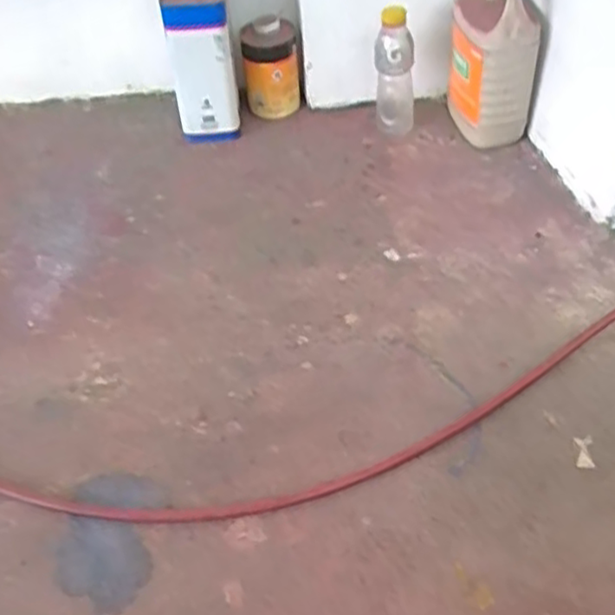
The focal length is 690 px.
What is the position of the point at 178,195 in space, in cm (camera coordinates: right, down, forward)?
(-22.1, -19.3, 119.6)

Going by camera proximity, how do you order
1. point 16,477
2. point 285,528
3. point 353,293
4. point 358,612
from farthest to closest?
1. point 353,293
2. point 16,477
3. point 285,528
4. point 358,612

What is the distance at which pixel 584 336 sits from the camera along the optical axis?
0.886m

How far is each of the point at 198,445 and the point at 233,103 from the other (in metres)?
0.713

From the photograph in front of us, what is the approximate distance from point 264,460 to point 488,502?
254 mm

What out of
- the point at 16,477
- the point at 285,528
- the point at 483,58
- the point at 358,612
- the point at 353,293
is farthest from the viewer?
the point at 483,58

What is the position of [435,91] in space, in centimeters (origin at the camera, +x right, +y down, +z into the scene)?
(24.3, -41.0, 132.8)

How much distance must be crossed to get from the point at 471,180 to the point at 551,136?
0.493ft

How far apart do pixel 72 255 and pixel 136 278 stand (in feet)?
0.390

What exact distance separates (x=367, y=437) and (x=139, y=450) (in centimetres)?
27.5

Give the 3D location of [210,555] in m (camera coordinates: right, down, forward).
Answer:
(-0.100, 0.256, 0.708)

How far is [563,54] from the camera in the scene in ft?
3.639

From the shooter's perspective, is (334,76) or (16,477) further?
(334,76)

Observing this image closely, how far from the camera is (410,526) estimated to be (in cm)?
72.1

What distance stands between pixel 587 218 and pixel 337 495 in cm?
61.0

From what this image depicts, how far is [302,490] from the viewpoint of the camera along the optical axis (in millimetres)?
763

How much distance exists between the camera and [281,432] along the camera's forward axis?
824 millimetres

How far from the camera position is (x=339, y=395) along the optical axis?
86.1 centimetres

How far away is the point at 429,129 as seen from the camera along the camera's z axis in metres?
1.296

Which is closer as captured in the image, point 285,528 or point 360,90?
point 285,528

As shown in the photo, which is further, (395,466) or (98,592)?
(395,466)

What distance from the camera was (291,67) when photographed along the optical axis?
1325mm

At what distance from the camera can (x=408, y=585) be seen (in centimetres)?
68.3
